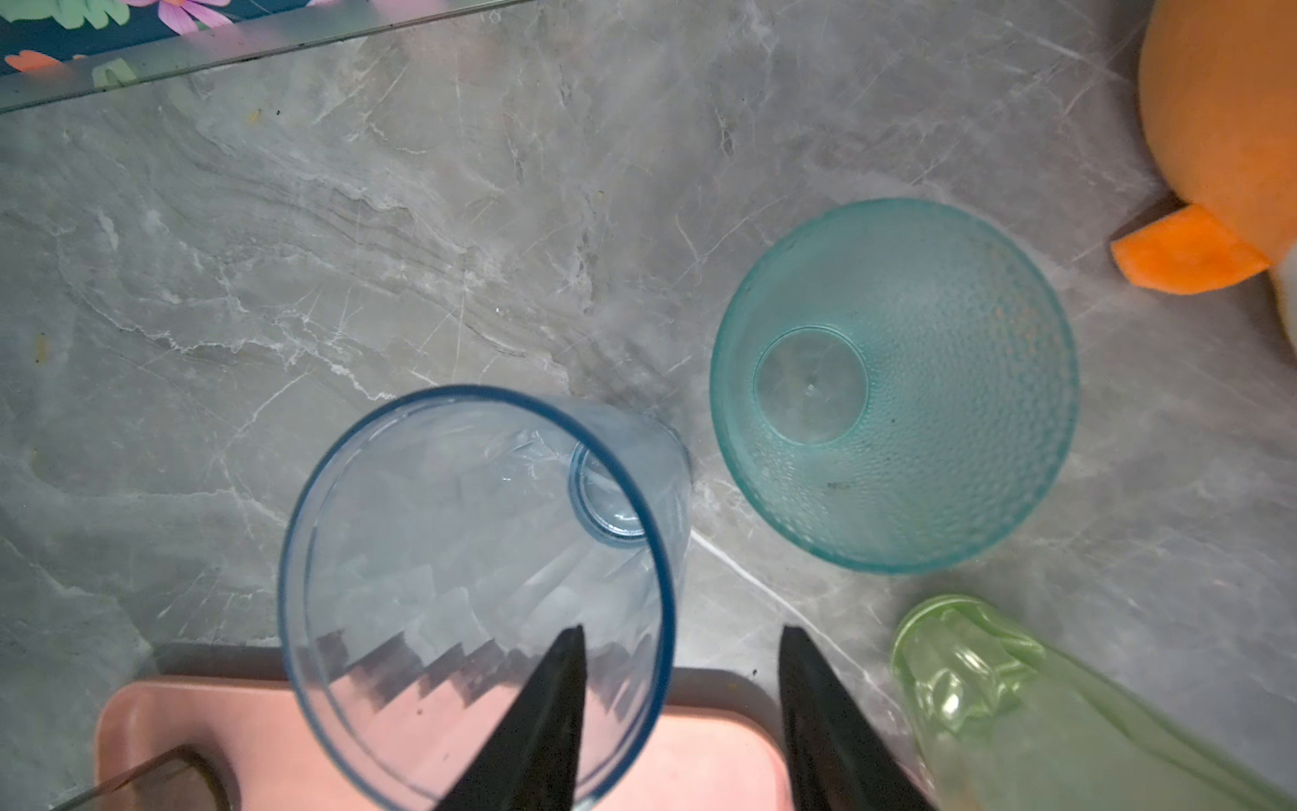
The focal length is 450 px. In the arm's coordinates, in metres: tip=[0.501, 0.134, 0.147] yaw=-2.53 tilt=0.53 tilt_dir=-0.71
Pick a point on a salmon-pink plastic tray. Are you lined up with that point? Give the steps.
Salmon-pink plastic tray: pixel (709, 764)
Spot straight below the gripper: (671, 655)
Gap right in the image ≈ 0.000 m
Gap up in the image ≈ -0.108 m
Image right, in the arm's axes = (cos(yaw), sin(yaw)) = (cos(-2.53), sin(-2.53)) = (-0.819, -0.574)
Image up, in the arm's axes = (-sin(yaw), cos(yaw)) = (0.574, -0.819)
Move = gap right * image right + gap up * image up = 0.000 * (-0.819, -0.574) + (-0.108) * (0.574, -0.819) = (-0.062, 0.088) m
Target = tip + move = (0.501, 0.134) + (-0.062, 0.088) = (0.439, 0.222) m
Distance to move = sqrt((-0.062)^2 + 0.088^2) = 0.108 m
Lined up (within 0.02 m)? 0.108 >= 0.02, so no
